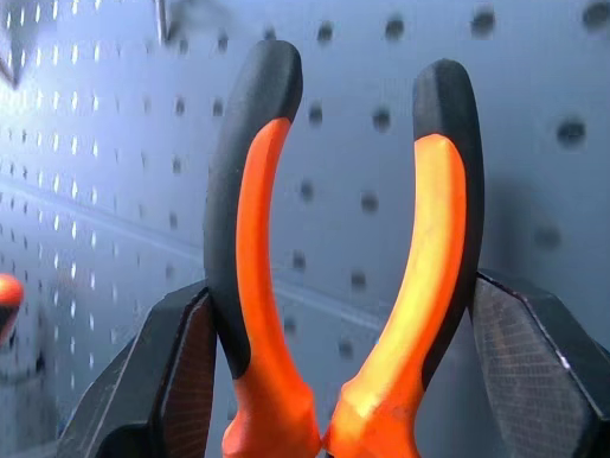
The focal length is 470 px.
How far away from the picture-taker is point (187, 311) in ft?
0.256

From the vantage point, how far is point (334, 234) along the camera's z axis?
0.153 metres

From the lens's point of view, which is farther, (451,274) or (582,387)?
(451,274)

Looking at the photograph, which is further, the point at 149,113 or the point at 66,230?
the point at 66,230

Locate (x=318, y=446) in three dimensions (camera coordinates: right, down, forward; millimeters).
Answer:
(3, 42, 88)

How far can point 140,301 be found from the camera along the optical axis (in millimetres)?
225

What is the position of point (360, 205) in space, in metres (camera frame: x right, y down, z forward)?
(0.017, -0.007, 0.146)

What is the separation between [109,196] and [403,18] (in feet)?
0.555

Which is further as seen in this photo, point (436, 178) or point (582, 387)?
point (436, 178)

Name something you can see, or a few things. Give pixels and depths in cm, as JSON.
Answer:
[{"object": "orange-and-black pliers", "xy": [262, 262], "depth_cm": 8.5}]

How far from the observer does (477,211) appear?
88 millimetres

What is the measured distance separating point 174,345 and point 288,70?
53mm

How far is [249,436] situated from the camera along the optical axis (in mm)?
85

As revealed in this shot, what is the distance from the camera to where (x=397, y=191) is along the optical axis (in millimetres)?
138

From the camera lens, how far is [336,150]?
150 millimetres

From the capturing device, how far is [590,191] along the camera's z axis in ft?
0.355

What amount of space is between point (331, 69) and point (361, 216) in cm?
4.8
